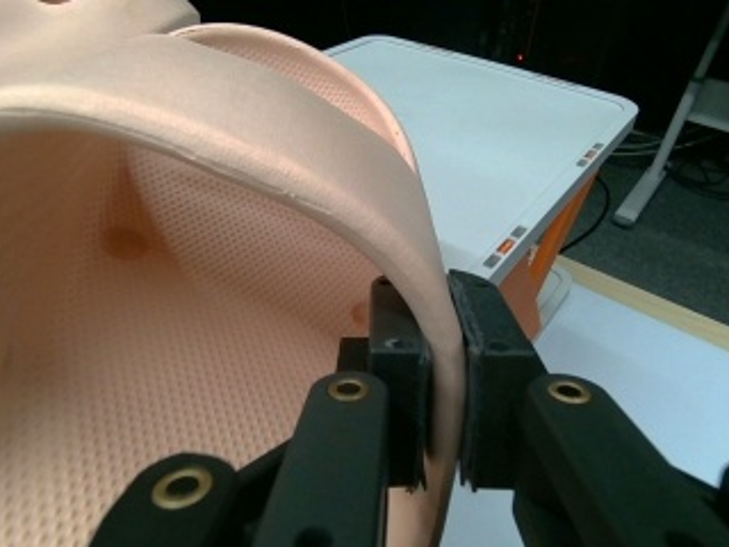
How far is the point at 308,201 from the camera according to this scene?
0.074m

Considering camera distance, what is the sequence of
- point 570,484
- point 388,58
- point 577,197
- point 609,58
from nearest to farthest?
point 570,484
point 577,197
point 388,58
point 609,58

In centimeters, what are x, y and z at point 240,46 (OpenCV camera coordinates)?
(-4.5, -8.2, 18.0)

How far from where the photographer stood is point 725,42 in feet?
5.334

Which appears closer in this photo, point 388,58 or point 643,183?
point 388,58

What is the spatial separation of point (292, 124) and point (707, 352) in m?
0.442

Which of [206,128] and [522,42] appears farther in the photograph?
[522,42]

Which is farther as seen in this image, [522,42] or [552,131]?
[522,42]

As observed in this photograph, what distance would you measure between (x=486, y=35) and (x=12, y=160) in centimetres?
192.8

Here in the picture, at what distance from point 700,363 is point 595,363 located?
0.087 m

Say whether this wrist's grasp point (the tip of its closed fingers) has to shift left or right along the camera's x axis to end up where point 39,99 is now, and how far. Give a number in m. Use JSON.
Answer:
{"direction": "left", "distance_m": 0.057}

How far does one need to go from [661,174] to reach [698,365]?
67.37 inches

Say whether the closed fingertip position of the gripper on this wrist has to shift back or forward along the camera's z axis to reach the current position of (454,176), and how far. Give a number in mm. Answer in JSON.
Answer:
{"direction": "forward", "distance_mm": 156}

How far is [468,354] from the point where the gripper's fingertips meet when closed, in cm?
3.1

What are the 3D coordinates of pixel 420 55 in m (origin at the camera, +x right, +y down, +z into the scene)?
(0.047, -0.181, 0.410)

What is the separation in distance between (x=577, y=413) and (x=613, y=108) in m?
0.339

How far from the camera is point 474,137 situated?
30.3 centimetres

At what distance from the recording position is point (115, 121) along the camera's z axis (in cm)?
6.9

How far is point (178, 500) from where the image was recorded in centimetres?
5.4

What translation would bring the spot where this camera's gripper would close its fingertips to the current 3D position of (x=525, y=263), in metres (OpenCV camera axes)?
(0.072, -0.012, 0.145)

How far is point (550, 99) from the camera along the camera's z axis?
0.349 m

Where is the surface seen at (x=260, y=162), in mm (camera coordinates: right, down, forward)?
(-15, -16, 71)

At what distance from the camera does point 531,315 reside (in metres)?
0.336

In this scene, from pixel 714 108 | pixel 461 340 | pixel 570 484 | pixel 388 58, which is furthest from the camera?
pixel 714 108

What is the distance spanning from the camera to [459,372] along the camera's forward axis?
3.21 inches

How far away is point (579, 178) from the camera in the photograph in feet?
0.876

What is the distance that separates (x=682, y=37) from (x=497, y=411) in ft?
7.295
